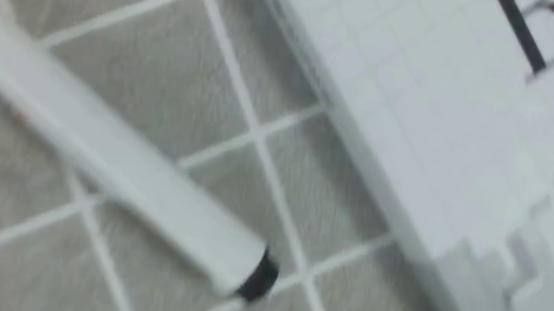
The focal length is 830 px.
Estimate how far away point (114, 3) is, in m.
0.20
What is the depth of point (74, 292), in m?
0.21
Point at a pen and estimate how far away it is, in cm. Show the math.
Location: (91, 141)
Edge pixels: (32, 126), (76, 77)
Size in the image = √((76 - 32)² + (126 - 77)²) = 66 px
True size ≈ 1.5 cm
Distance from the camera = focal length · true size / size in the image = 830 · 1.5 / 66 = 18.9 cm
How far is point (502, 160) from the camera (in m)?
0.21
